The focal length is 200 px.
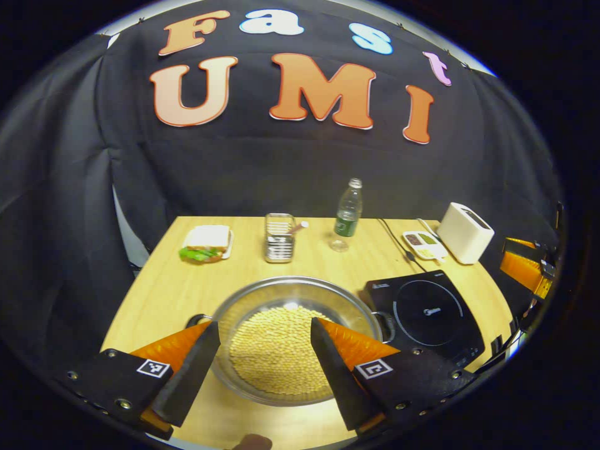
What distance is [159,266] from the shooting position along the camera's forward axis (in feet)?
1.297

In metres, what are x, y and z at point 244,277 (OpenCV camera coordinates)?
(-0.123, 0.136, 0.424)

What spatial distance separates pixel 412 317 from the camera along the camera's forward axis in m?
0.299

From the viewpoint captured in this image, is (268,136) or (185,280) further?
(268,136)

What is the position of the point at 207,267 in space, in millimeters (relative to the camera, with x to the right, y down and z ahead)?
(-221, 120, 430)

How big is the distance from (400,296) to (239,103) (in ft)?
2.378

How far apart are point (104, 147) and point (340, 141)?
33.62 inches

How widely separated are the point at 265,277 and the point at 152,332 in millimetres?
286

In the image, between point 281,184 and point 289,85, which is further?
point 281,184

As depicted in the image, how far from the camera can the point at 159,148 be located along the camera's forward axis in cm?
51.7

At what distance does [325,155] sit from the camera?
64.2 cm

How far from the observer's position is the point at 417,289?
36.2 centimetres

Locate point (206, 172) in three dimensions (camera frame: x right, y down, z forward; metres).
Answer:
(-0.322, -0.215, 0.617)

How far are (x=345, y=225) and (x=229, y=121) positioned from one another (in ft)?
1.656

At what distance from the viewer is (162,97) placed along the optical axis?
15.97 inches

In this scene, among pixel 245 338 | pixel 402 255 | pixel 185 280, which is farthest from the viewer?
pixel 402 255

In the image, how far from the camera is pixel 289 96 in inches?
19.67

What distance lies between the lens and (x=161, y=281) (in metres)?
0.358

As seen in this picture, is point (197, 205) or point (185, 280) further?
point (197, 205)

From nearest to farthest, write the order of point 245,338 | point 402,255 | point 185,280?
point 245,338
point 185,280
point 402,255

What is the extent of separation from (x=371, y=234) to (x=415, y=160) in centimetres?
38.4

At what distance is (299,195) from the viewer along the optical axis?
0.723 m

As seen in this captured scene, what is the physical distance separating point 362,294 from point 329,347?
1.124ft
